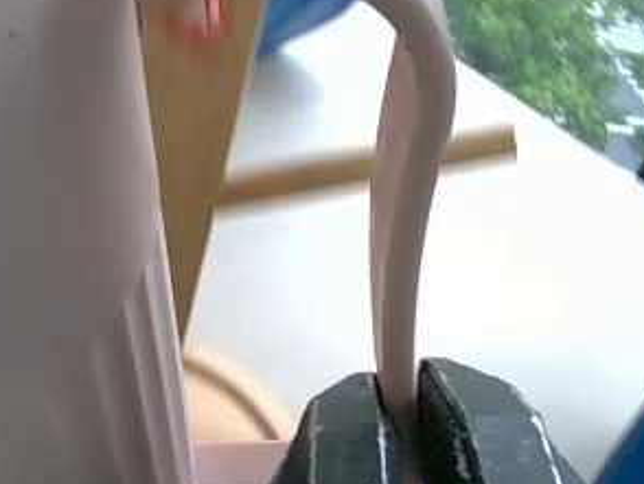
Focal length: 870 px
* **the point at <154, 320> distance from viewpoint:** 9.4 cm.
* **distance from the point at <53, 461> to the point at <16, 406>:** 0.9 cm.
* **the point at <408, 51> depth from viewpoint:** 7.4 cm.
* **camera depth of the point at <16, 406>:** 8.0 cm.
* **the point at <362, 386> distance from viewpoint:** 8.9 cm.
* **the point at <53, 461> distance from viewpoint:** 8.6 cm.
